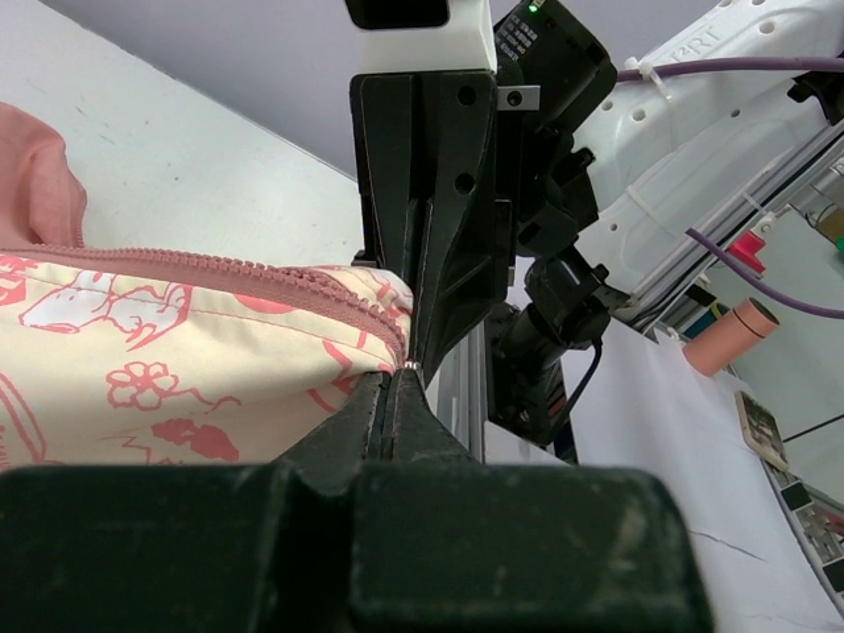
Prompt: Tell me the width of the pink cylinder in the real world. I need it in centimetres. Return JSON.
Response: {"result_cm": 6.0}

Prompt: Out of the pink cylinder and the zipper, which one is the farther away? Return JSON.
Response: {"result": "pink cylinder"}

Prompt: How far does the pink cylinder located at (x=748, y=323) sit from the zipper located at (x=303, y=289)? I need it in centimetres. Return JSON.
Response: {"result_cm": 85.2}

